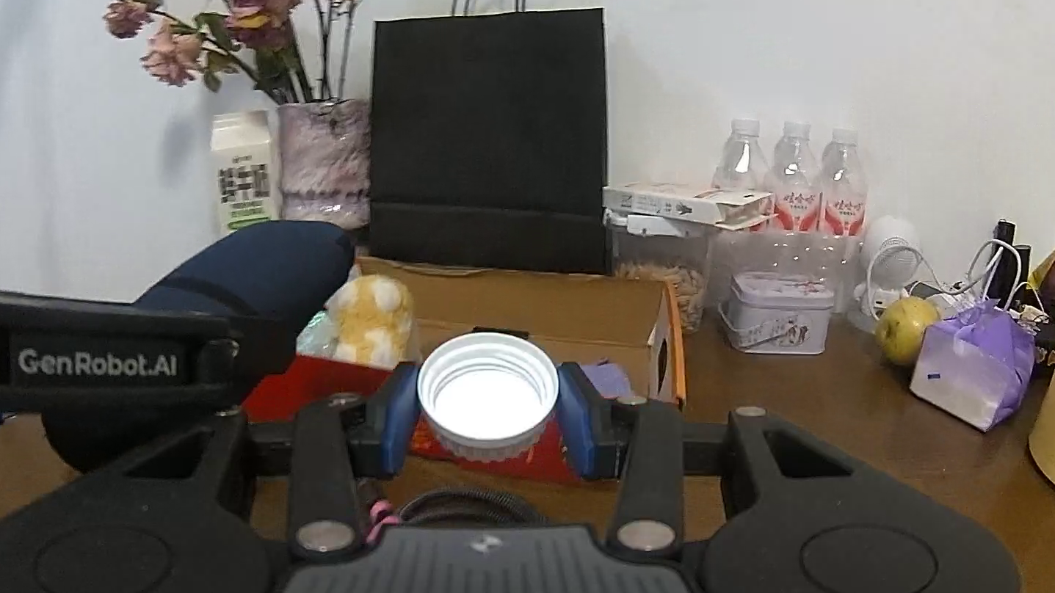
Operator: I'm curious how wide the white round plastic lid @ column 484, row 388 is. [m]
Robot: 0.033 meters
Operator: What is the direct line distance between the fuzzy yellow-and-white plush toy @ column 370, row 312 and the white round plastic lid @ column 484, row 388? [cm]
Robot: 27.4 centimeters
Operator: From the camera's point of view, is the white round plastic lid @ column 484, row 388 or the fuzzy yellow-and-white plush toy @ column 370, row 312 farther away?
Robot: the fuzzy yellow-and-white plush toy
